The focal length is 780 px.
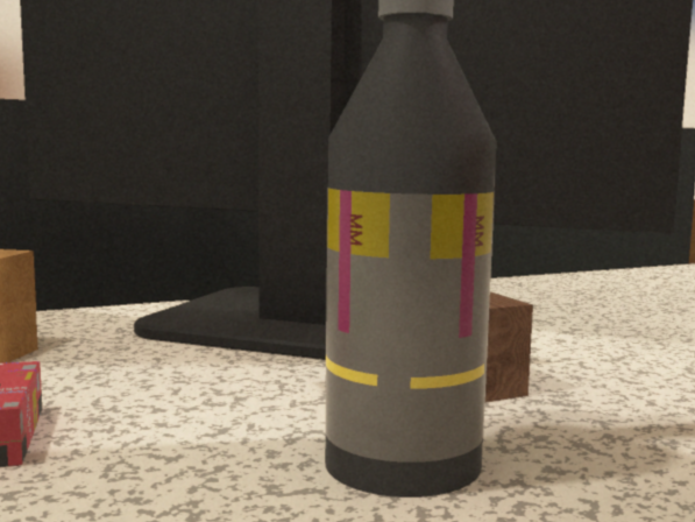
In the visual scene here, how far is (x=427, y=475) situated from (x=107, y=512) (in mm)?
123

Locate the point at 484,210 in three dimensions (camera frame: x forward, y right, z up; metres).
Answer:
(0.307, 0.054, 0.020)

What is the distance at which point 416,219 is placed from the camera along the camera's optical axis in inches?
11.55

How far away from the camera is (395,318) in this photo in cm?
30.0

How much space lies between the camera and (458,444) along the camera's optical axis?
313 mm

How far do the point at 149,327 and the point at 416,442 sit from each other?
0.973 feet

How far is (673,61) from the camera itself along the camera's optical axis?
18.96 inches

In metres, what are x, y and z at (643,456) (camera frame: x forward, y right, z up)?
(0.353, 0.136, -0.090)

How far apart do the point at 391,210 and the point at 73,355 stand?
11.86 inches

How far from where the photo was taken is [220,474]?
1.086ft

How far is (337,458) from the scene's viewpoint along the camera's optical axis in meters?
0.33

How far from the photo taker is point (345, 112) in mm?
313

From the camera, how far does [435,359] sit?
0.993 ft

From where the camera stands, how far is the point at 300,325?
559 mm

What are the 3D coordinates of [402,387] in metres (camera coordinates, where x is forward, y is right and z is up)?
(0.303, 0.021, -0.049)
